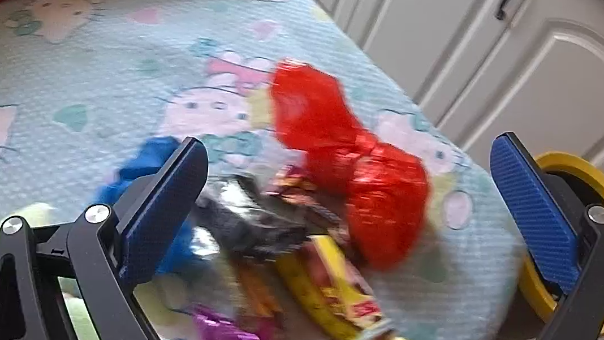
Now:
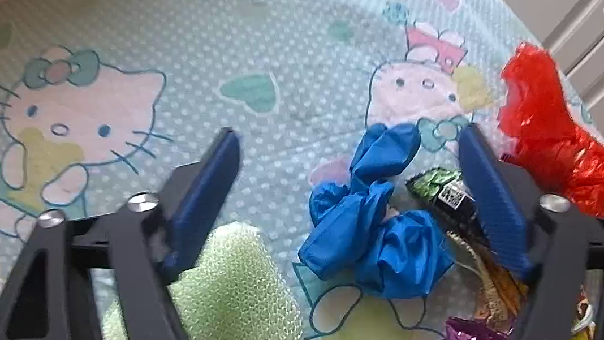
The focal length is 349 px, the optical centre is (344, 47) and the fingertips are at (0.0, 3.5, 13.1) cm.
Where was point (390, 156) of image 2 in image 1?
[147, 161]
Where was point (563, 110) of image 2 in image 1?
[344, 119]
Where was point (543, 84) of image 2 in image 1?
[309, 97]
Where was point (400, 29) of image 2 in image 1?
[202, 60]
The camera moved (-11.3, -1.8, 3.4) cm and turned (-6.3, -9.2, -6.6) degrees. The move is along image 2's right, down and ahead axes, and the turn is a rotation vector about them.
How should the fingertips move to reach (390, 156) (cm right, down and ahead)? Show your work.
Match in image 1: (147, 161)
Lens distortion: too large to triangulate
Depth ~ 16.1 cm
Right of the camera ~ 2.2 cm
Down from the camera ~ 5.2 cm
From the fingertips = (right, down, depth) - fingertips = (2.2, 5.2, 16.1) - (0.0, 3.5, 13.1) = (2.2, 1.7, 3.0) cm
Would the fingertips close on that exact spot? no
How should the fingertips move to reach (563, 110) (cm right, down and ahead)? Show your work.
Match in image 1: (344, 119)
Lens distortion: too large to triangulate
Depth ~ 19.2 cm
Right of the camera ~ 14.3 cm
Down from the camera ~ 4.1 cm
From the fingertips = (right, down, depth) - fingertips = (14.3, 4.1, 19.2) - (0.0, 3.5, 13.1) = (14.3, 0.6, 6.1) cm
Would the fingertips close on that exact spot? no
